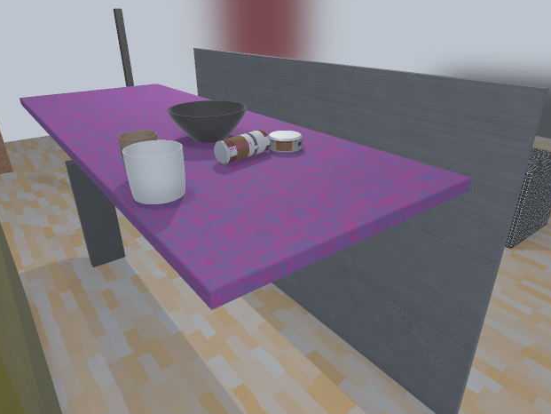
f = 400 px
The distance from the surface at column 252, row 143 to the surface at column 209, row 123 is 13.9cm.
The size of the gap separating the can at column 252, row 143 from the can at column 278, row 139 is 0.8cm.
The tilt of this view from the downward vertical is 64°.
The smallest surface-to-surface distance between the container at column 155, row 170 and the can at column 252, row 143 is 13.2cm.
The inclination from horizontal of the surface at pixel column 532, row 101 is 90°.
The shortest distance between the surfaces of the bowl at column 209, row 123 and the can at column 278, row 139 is 9.0cm.
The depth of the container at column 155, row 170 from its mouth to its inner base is 8.6cm.
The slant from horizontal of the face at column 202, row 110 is 59°.
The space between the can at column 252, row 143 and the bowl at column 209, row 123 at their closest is 7.3cm.
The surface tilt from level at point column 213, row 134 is 48°.
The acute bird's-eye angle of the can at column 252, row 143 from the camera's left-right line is 47°.
